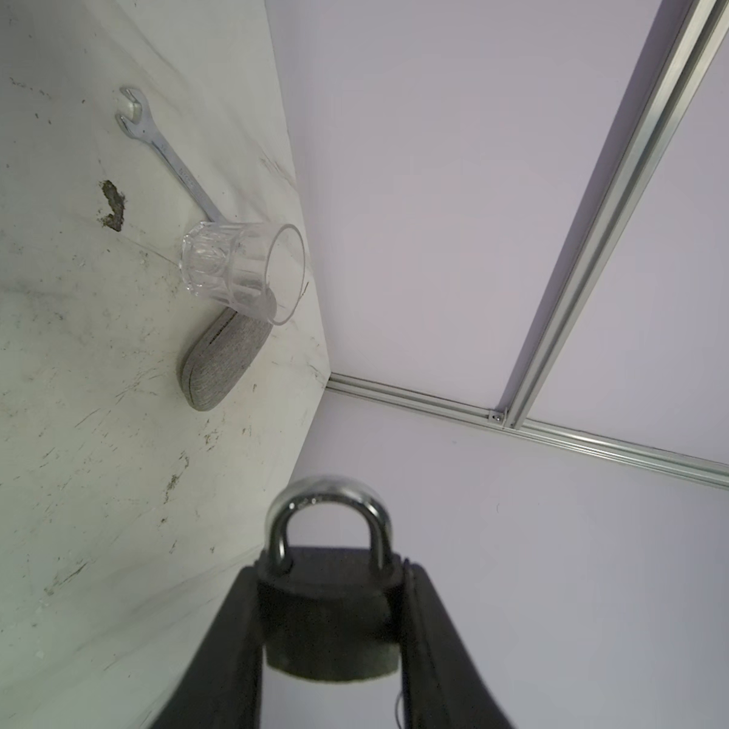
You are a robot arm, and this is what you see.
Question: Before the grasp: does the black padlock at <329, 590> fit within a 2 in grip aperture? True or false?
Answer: true

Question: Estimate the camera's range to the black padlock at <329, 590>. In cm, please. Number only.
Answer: 9

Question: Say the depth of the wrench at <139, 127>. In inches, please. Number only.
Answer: 11

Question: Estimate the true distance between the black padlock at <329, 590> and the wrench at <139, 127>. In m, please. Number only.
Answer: 0.31

